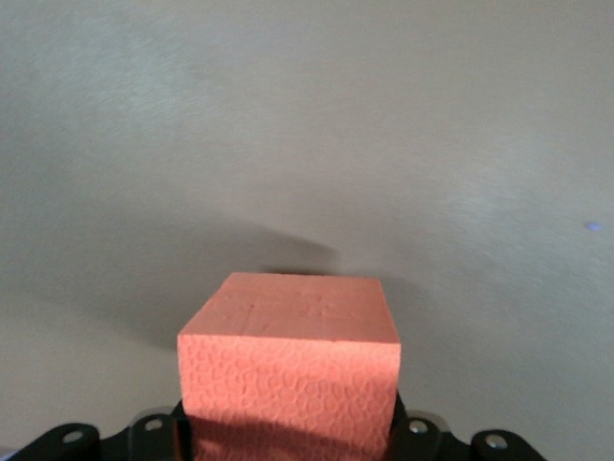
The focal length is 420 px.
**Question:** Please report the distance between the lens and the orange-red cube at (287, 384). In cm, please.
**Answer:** 11.0

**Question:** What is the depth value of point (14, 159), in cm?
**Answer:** 19.3

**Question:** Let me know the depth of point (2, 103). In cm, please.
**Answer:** 18.9

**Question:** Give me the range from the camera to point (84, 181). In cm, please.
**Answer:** 19.4

